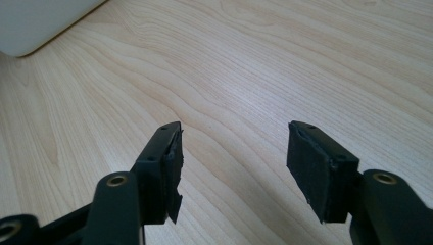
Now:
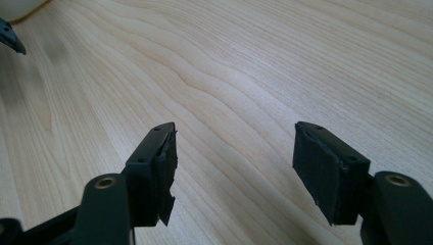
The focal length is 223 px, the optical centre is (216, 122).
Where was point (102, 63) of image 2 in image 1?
[105, 100]
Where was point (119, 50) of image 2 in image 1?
[121, 88]
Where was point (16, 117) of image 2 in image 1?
[24, 151]
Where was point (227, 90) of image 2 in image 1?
[219, 128]
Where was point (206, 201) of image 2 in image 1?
[201, 233]
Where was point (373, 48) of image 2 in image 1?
[345, 92]
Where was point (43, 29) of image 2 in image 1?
[50, 64]
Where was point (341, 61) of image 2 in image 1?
[318, 104]
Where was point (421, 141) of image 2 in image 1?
hidden
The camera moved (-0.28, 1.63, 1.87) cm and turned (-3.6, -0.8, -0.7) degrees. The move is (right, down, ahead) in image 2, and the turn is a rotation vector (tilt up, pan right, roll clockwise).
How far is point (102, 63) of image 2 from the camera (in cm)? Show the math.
In image 1: (105, 100)
Lens distortion: small
With the camera's turn undone = (105, 100) rotated by (3.6, 0.8, 0.7) degrees = (108, 85)
Shift in y = 85 − 63 = 22 px
Pixels from centre = 85 − 122 = -37 px
Depth = (focal length × move down − pixels from centre × move ahead) ÷ shift = (223 × 1.63 − (-37) × 1.87) ÷ 22 = (363.49 − (-69.19)) ÷ 22 = 432.68 ÷ 22 = 19.7 cm
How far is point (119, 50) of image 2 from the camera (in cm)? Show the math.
In image 1: (121, 88)
Lens distortion: small
With the camera's turn undone = (121, 88) rotated by (3.6, 0.8, 0.7) degrees = (124, 73)
Shift in y = 73 − 50 = 23 px
Pixels from centre = 73 − 122 = -49 px
Depth = (focal length × move down − pixels from centre × move ahead) ÷ shift = (223 × 1.63 − (-49) × 1.87) ÷ 23 = (363.49 − (-91.63)) ÷ 23 = 455.12 ÷ 23 = 19.8 cm
